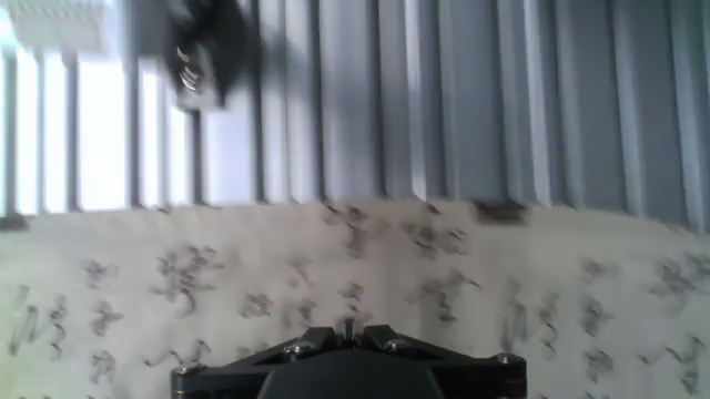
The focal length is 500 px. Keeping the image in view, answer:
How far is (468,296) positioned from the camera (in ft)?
1.034

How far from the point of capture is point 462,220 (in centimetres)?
31.4

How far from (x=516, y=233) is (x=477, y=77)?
10.4 cm

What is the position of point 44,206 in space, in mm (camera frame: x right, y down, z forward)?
(-199, 8, 320)

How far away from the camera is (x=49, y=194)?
320 millimetres

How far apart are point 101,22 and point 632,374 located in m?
0.339

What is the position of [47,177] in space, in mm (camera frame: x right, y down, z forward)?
(-198, -10, 321)

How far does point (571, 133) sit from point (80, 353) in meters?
0.340

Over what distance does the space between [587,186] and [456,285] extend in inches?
4.17

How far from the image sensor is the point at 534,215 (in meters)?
0.315

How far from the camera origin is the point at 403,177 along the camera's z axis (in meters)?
0.323

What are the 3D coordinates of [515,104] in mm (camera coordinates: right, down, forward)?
(102, -58, 327)

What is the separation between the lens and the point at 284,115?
0.326 meters

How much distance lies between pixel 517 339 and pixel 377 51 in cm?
20.5

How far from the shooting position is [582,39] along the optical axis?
33.0 cm

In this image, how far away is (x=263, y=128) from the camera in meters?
0.325

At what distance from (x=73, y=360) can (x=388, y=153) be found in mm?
235

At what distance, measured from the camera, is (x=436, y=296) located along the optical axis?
1.033 ft
